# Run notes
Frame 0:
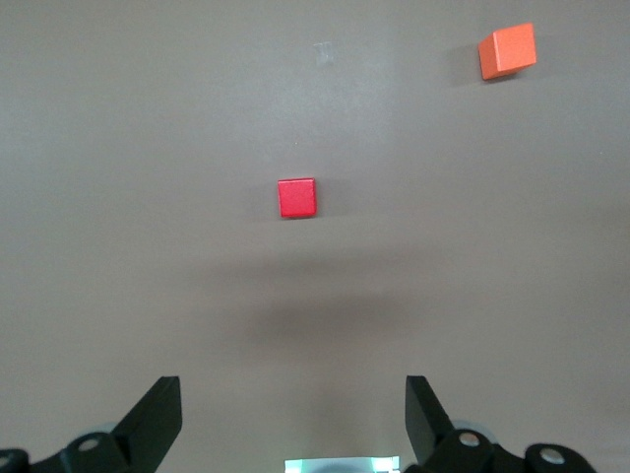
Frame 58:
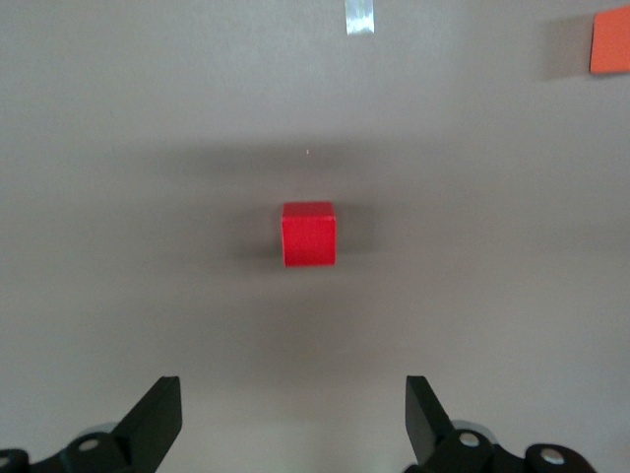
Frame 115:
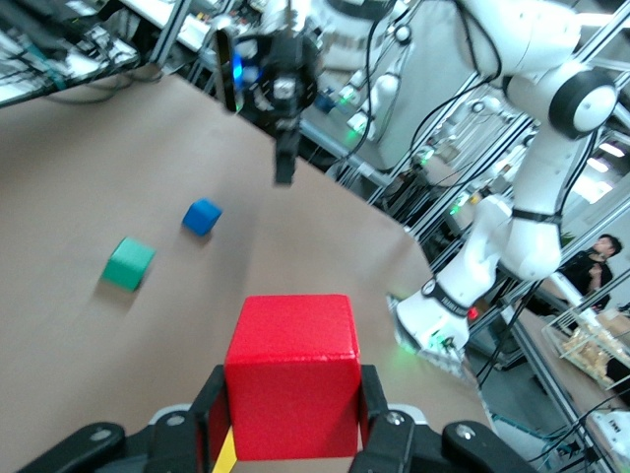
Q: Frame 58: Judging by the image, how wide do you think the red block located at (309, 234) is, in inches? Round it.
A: 2
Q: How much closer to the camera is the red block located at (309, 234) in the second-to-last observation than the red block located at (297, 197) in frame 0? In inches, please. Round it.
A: 7
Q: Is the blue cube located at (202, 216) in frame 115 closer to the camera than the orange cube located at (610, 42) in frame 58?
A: No.
